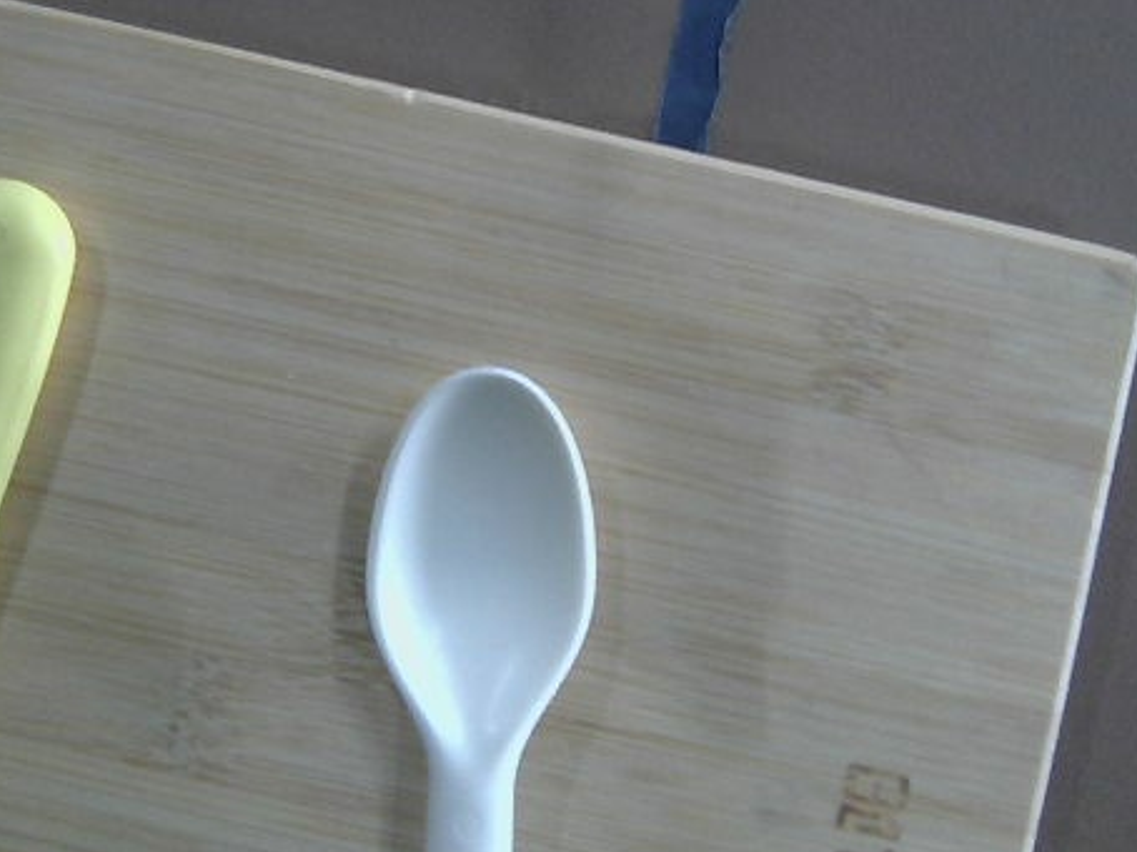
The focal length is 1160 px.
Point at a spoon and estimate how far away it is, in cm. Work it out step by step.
Position in the image: (484, 552)
Opposite edges: (371, 613), (589, 613)
Span in pixels = 589 - 371 = 218 px
True span ≈ 3.3 cm
Distance from the camera = focal length * true span / span in pixels = 1160 * 3.3 / 218 = 17.6 cm
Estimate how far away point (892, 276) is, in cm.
18.4
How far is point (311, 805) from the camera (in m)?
0.180
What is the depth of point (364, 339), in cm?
18.4
